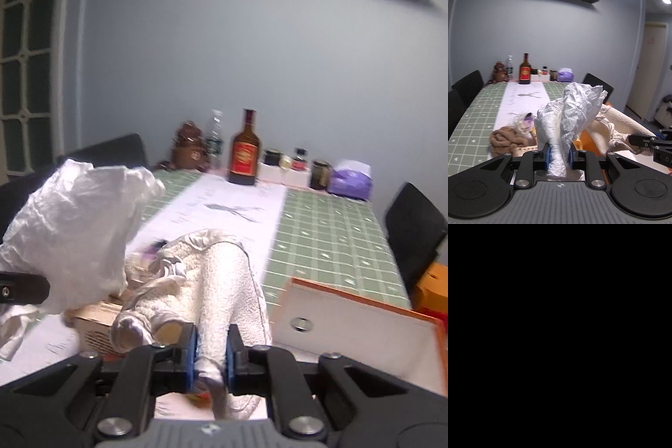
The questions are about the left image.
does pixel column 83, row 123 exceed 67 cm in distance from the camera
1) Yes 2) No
1
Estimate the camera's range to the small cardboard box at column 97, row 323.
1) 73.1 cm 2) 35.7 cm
2
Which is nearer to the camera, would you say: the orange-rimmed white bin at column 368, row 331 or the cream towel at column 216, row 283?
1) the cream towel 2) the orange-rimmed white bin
1
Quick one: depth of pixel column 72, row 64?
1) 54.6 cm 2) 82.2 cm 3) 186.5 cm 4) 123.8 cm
4
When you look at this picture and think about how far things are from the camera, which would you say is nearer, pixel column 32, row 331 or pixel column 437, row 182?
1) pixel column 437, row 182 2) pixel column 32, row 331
2
